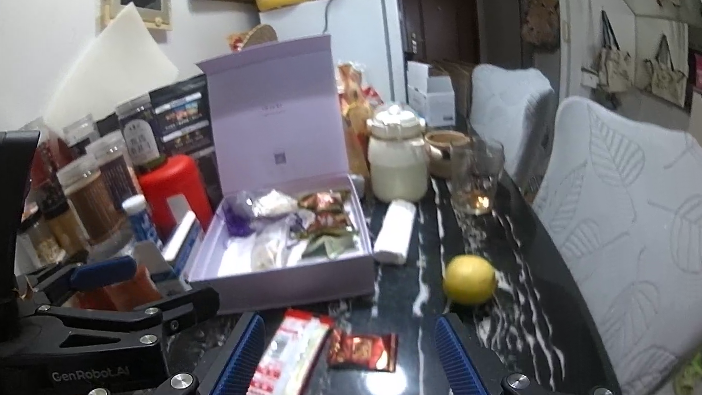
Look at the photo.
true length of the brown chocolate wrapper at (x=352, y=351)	66mm
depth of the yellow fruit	307mm
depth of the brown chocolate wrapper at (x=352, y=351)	294mm
